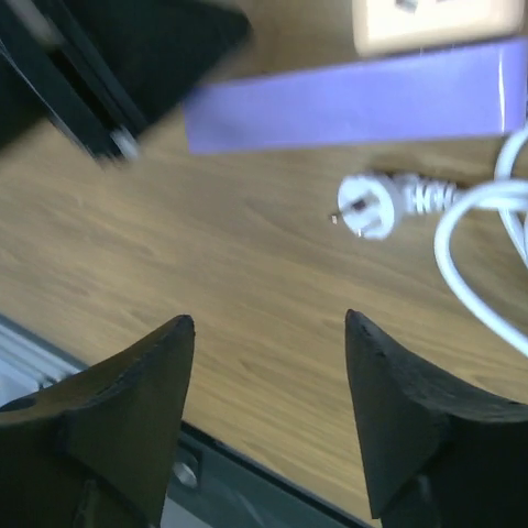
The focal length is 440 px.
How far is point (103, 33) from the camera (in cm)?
16.6
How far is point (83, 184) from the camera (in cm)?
35.5
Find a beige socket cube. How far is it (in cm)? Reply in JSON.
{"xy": [389, 26], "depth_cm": 15.7}
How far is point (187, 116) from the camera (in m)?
0.214
